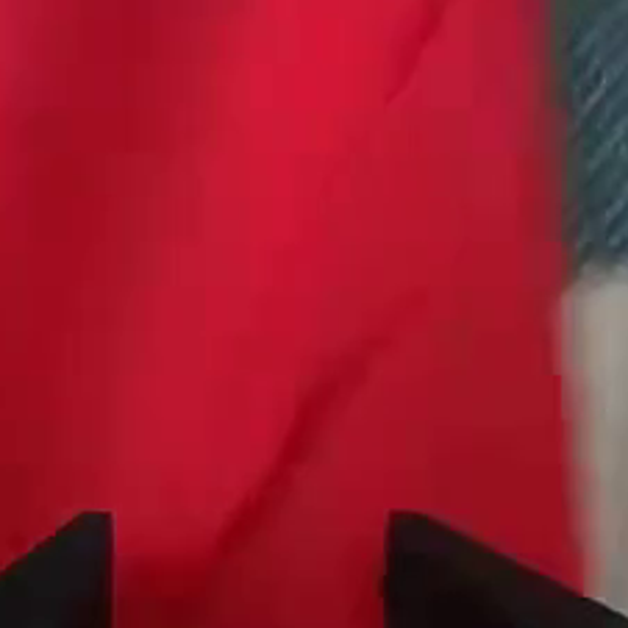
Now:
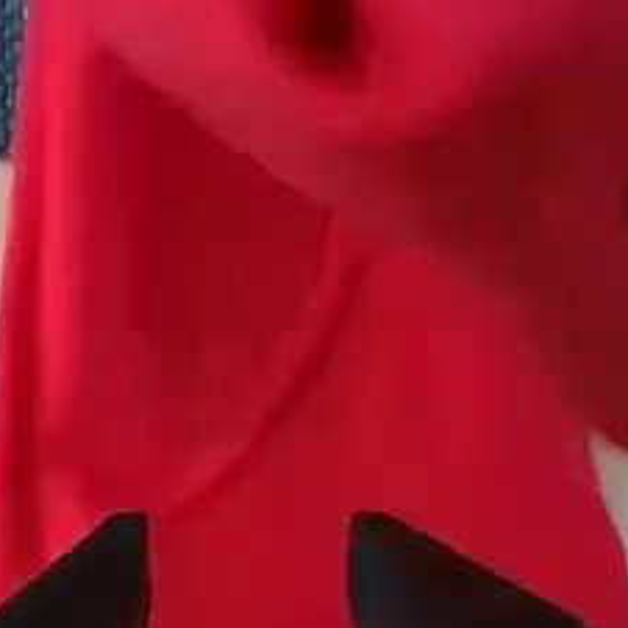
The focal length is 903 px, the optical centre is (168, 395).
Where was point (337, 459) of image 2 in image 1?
hidden
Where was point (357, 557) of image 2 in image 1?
on the gripper
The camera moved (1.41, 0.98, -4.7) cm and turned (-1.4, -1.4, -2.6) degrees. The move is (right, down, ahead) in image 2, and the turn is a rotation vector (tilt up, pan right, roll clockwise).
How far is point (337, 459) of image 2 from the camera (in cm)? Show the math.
Match in image 1: hidden, so can't triangulate
Estimated depth ≈ 17.0 cm
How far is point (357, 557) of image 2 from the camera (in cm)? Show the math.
Match in image 1: it moves with the camera, so can't triangulate
Estimated depth ≈ 10.3 cm
